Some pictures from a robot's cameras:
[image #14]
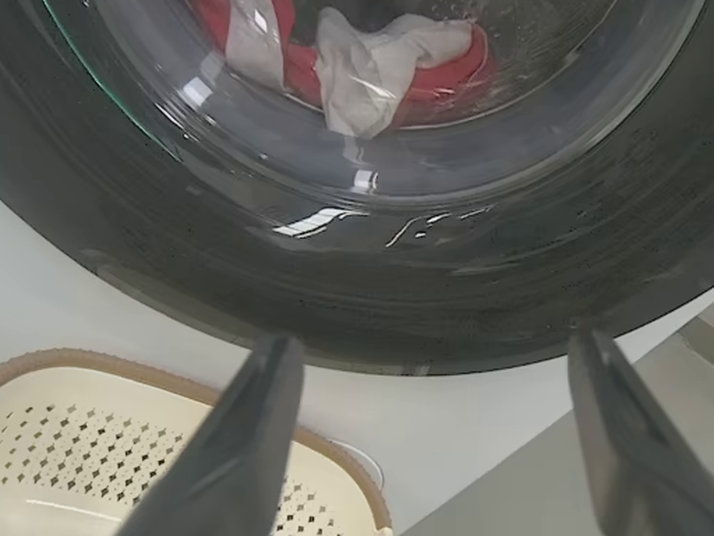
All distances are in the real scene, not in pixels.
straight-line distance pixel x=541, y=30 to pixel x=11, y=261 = 14.6 inches
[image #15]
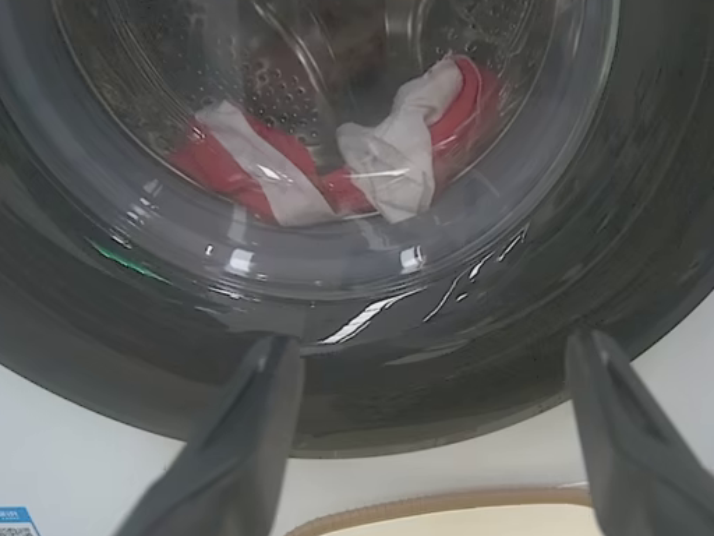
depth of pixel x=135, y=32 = 17.0 inches
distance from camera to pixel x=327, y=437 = 15.9 inches
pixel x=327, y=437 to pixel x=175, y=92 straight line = 9.7 inches
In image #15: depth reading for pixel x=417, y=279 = 15.7 inches
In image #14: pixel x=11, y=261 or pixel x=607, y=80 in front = pixel x=607, y=80
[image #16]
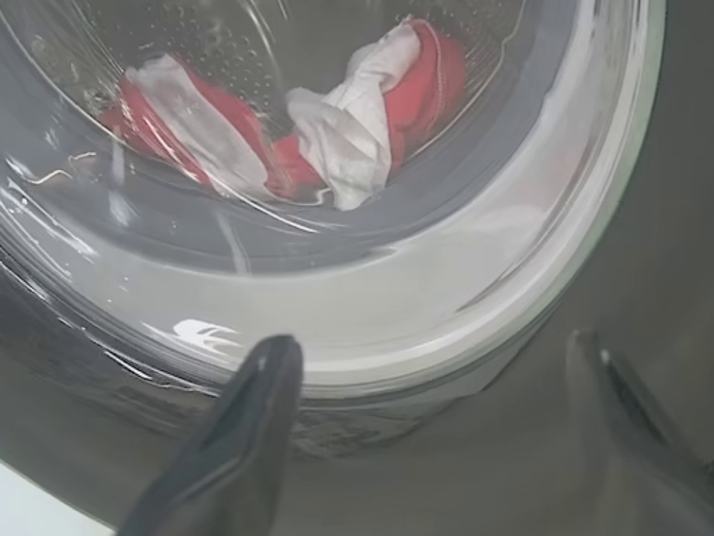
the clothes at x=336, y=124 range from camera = 16.8 inches
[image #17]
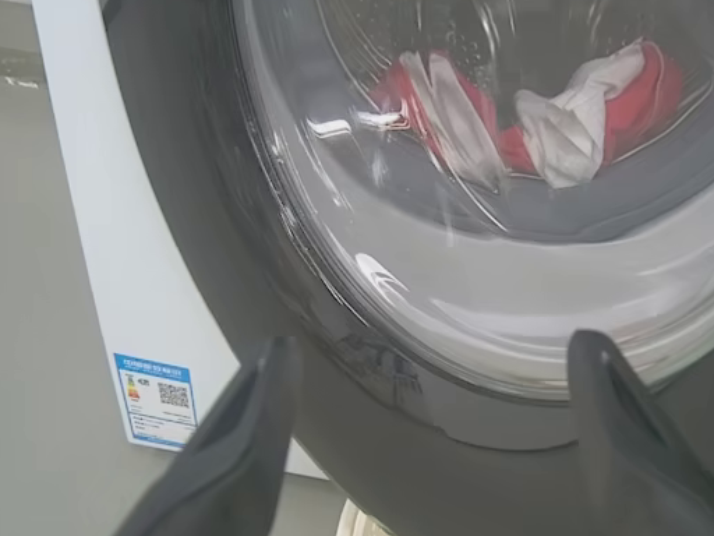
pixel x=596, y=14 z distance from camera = 17.6 inches
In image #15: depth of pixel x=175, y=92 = 18.0 inches
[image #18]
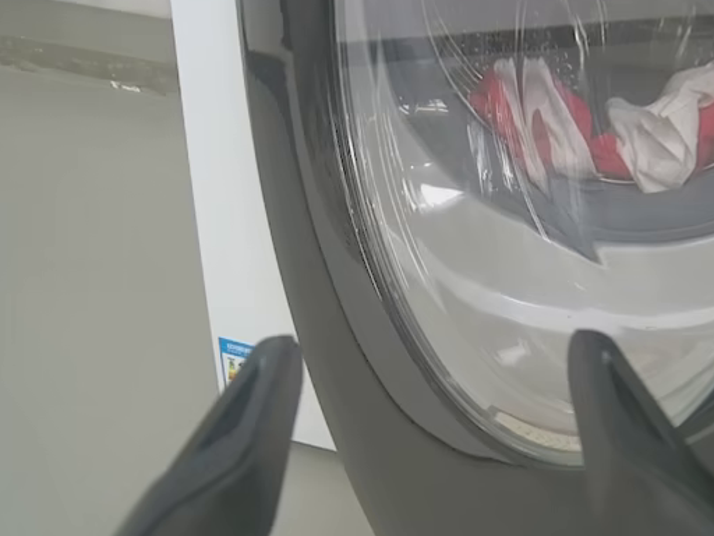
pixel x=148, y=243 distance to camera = 38.9 inches
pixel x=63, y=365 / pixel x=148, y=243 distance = 9.3 inches
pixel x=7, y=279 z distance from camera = 36.7 inches
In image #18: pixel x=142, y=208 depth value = 41.9 inches
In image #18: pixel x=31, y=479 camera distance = 26.8 inches
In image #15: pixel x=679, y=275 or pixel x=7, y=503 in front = pixel x=679, y=275
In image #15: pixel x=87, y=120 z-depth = 15.9 inches
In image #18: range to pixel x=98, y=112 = 50.5 inches
